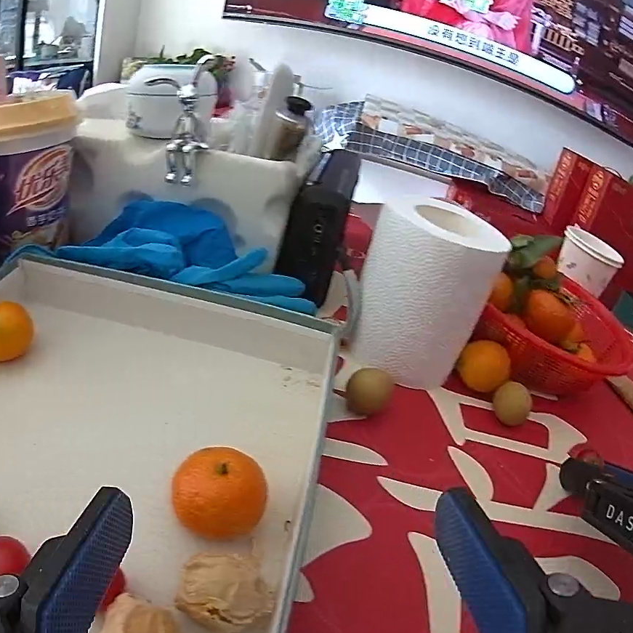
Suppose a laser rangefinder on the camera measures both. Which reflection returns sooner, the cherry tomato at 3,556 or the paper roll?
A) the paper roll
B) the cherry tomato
B)
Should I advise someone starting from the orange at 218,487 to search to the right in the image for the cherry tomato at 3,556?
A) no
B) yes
A)
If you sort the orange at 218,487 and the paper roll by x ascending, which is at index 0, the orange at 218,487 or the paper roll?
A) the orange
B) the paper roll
A)
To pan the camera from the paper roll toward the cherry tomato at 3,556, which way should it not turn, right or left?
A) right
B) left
A)
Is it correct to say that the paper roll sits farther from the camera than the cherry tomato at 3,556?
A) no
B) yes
B)
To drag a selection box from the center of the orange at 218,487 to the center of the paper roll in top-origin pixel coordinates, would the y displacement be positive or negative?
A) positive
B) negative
B)
